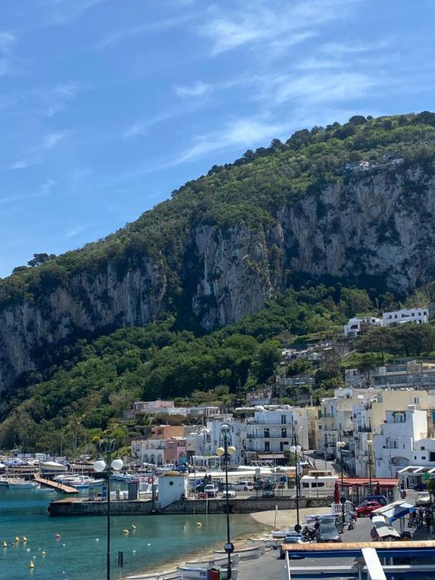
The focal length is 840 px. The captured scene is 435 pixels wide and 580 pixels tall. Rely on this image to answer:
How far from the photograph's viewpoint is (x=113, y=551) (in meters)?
48.2

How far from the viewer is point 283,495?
227 ft

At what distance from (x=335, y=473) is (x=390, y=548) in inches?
2357

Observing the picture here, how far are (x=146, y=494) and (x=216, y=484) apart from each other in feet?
21.1

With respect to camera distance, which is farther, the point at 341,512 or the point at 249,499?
the point at 249,499

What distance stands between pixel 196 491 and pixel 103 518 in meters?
9.11

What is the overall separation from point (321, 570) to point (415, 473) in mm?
45367

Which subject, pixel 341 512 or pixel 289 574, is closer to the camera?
pixel 289 574

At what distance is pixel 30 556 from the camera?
161 feet

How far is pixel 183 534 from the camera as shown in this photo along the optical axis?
55704 millimetres

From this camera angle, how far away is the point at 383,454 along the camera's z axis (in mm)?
68837

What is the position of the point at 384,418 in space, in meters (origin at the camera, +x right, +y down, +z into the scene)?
(14.74, 11.31, 73.84)

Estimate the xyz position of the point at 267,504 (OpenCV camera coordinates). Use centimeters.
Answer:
(401, 1710, 6705)

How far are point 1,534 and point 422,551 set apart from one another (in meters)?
47.9

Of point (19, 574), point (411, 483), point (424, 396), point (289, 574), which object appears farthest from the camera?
point (424, 396)

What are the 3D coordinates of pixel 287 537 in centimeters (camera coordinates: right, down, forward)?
(331, 1172, 3984)

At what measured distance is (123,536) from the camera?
56583 mm

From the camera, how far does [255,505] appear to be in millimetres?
66890

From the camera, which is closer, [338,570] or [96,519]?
[338,570]

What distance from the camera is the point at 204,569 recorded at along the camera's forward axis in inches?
1260

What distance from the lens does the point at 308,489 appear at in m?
69.2

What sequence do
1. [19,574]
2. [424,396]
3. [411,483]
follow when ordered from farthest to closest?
[424,396] → [411,483] → [19,574]

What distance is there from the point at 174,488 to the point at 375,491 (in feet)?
60.1
